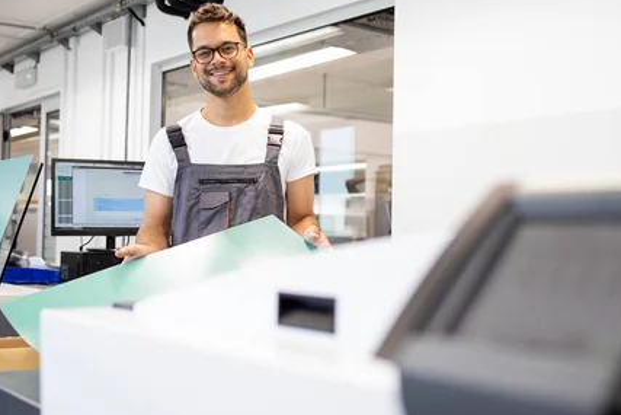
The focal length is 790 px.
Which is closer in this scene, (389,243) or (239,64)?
(389,243)

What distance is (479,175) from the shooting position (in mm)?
2592

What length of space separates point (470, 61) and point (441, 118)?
0.23m

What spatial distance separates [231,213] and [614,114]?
1152 millimetres

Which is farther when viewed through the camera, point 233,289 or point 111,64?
point 111,64

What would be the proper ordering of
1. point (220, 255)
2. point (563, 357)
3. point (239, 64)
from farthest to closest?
point (239, 64) → point (220, 255) → point (563, 357)

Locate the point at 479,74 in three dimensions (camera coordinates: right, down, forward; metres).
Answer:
(0.58, -0.45, 2.67)

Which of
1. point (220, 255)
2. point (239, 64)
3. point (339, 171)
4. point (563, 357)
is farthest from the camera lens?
point (339, 171)

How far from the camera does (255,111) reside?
6.30ft

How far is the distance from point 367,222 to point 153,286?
139 inches

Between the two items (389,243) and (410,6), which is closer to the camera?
(389,243)

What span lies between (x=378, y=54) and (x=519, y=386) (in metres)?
3.78

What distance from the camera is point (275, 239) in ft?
3.09

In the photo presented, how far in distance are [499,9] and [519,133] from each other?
44 centimetres

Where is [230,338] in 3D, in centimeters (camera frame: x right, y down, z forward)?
(-5, 8, 46)

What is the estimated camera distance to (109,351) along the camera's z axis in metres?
0.52

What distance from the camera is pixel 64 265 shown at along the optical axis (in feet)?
9.23

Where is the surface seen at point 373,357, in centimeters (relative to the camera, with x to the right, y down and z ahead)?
(3, 7, 39)

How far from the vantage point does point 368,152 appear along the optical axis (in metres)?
4.89

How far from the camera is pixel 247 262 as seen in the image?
901 millimetres

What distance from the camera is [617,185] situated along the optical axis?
290 millimetres

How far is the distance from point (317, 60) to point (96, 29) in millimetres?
1714

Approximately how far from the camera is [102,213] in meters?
3.35
